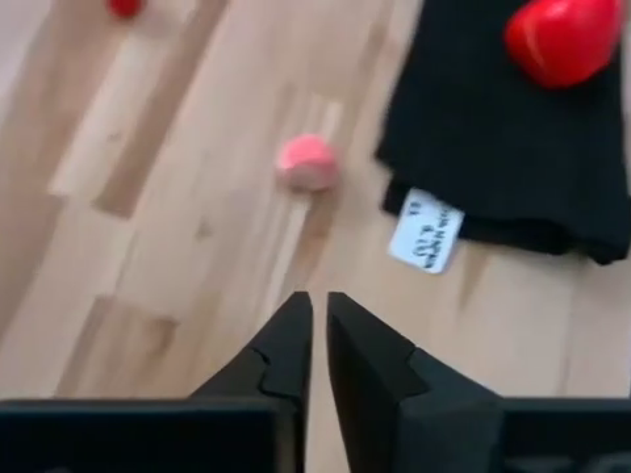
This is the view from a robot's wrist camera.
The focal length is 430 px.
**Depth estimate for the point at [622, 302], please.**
28.9 centimetres.

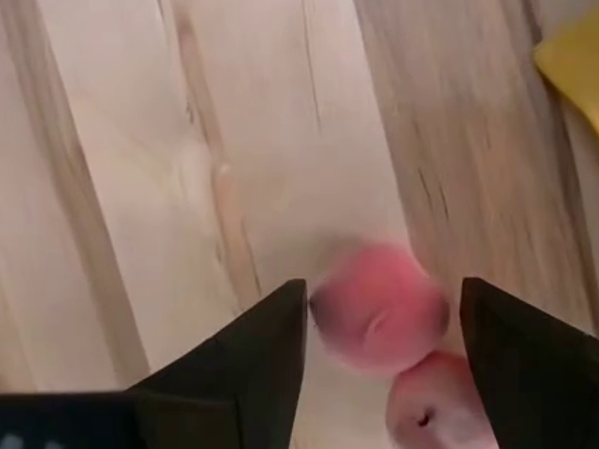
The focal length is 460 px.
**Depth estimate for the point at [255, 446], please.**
6.7 centimetres.

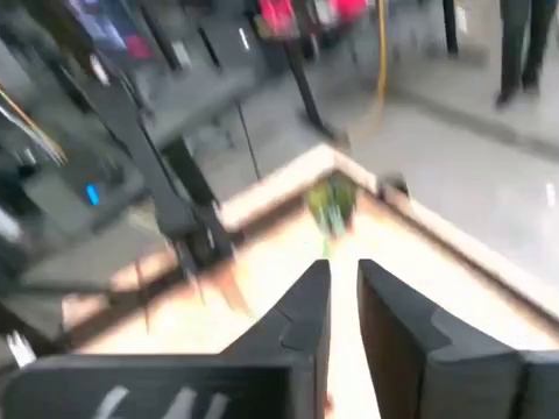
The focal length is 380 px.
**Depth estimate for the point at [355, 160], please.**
244.4 centimetres.

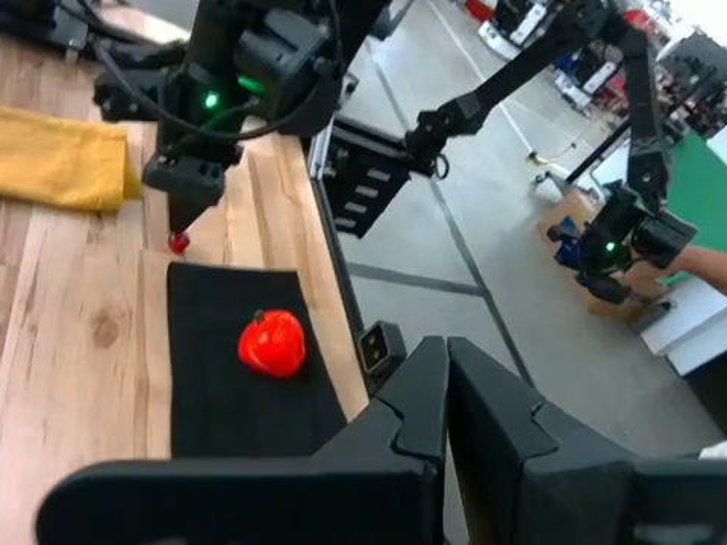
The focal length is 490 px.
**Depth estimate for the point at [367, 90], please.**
319.1 centimetres.

